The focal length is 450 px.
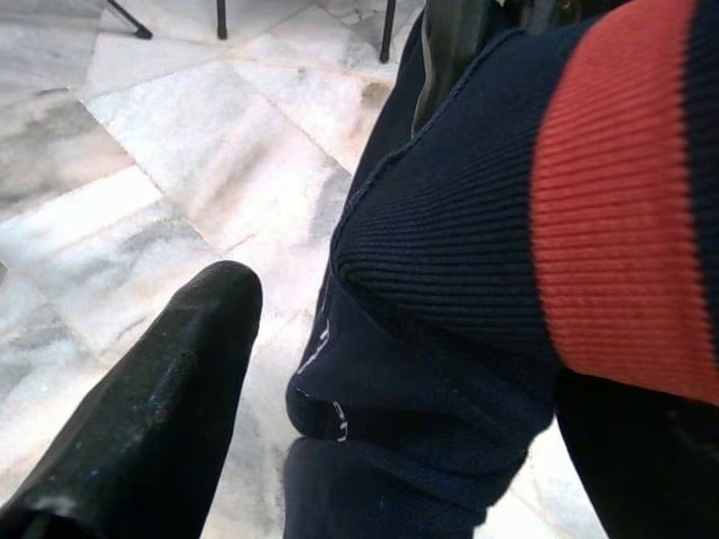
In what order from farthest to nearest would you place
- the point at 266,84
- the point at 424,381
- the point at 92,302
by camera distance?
the point at 266,84 → the point at 92,302 → the point at 424,381

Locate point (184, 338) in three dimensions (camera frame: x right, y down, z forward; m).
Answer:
(-0.026, 0.010, 0.067)

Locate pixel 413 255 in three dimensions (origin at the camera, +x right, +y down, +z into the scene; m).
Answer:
(0.008, -0.003, 0.071)

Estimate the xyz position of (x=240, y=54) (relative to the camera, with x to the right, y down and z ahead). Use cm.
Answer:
(-28.3, -51.3, 105.7)

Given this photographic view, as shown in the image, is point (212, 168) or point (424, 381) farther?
point (212, 168)

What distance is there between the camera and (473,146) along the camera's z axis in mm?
69

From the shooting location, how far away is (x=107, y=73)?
1.006 m

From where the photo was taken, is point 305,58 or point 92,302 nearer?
point 92,302

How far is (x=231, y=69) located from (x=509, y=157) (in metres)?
1.118

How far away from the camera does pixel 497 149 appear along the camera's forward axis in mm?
65

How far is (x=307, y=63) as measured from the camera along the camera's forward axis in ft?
3.468

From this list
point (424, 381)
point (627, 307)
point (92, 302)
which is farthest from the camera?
point (92, 302)

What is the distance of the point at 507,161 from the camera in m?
0.063

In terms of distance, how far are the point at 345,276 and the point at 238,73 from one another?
1.086 meters

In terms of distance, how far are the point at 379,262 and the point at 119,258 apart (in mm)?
861

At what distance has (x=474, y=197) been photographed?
0.065 m

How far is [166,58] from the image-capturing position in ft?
3.394

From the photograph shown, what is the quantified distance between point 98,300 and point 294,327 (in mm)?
344

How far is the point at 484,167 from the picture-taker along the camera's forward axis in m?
0.065

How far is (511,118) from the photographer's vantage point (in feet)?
0.215

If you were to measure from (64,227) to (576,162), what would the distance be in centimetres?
97.6

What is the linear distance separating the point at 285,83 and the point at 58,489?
3.562ft

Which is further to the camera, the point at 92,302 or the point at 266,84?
the point at 266,84
